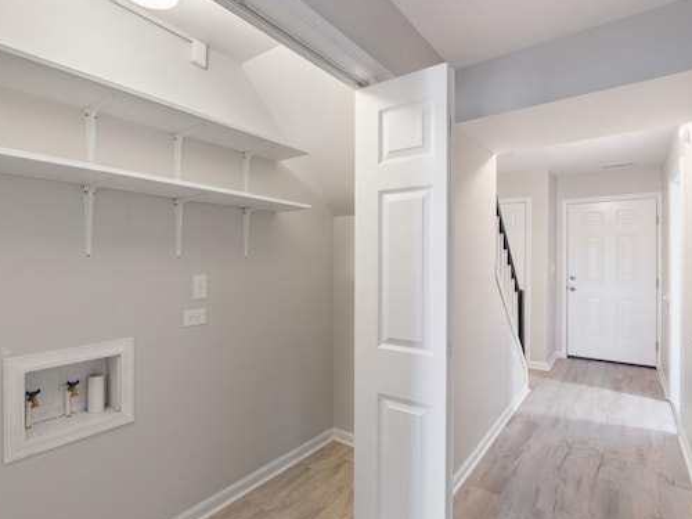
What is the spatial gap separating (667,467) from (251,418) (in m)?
2.69

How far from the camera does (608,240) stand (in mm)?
5061

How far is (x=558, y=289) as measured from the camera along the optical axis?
5301mm

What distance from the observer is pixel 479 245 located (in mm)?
2652

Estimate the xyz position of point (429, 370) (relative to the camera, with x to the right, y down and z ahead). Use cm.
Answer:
(31, 41, 143)

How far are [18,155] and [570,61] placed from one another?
2.35m

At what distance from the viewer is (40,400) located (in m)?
1.56

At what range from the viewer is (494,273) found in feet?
9.69

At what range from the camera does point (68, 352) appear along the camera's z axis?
5.00 feet

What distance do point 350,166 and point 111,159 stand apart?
1296mm

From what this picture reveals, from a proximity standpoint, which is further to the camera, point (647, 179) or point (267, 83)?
point (647, 179)

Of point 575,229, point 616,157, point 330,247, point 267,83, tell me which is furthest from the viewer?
point 575,229

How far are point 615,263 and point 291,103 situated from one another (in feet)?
15.7

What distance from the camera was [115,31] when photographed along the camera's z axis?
5.30ft

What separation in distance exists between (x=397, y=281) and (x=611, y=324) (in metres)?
4.79

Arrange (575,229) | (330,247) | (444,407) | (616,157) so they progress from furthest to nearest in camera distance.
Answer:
1. (575,229)
2. (616,157)
3. (330,247)
4. (444,407)

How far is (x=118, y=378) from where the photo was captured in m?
1.70

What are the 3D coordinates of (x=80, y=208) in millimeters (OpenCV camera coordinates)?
(-1106, -212, 1570)

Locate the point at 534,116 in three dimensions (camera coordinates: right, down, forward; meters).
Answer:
(1.03, -0.78, 2.15)

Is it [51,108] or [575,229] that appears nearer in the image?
[51,108]

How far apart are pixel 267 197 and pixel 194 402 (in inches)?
47.2

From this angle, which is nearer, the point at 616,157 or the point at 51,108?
the point at 51,108

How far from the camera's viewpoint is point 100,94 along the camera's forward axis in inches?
57.5
